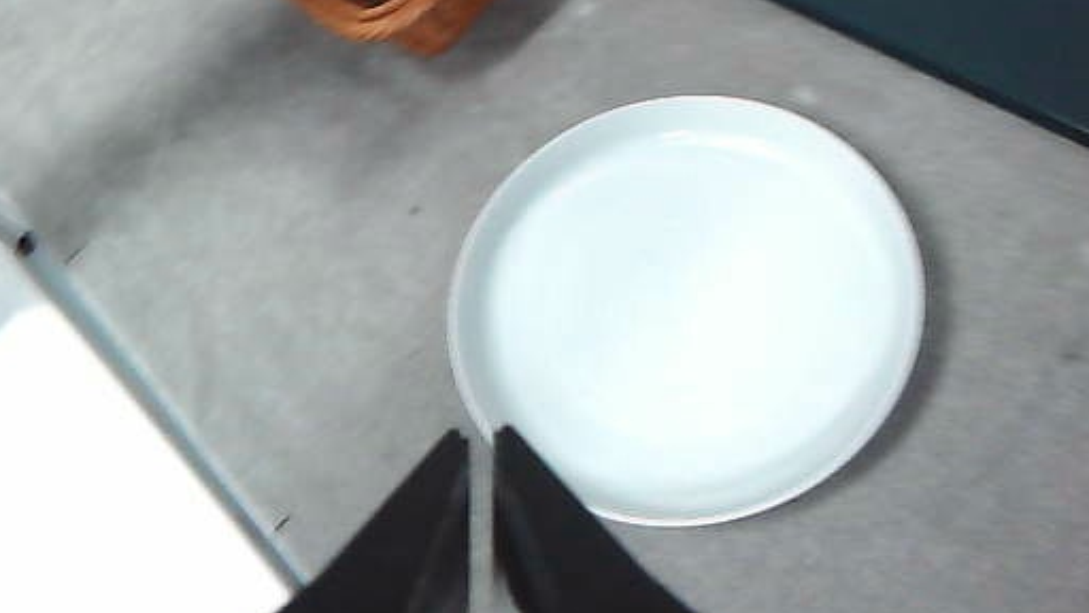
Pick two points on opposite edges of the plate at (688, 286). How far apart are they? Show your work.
Actual size ≈ 18.6 cm
Opposite edges: (506, 178), (874, 433)
Size in pixels = √((874 − 506)² + (433 − 178)²) = 448 px
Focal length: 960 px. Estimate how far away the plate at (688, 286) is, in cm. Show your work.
Depth = focal length × actual size ÷ size in pixels = 960 × 18.6 ÷ 448 = 39.9 cm
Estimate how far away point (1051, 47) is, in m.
0.38
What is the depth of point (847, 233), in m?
0.38
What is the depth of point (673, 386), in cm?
37.9
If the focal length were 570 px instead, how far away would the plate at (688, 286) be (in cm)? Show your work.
Depth = focal length × actual size ÷ size in pixels = 570 × 18.6 ÷ 448 = 23.7 cm
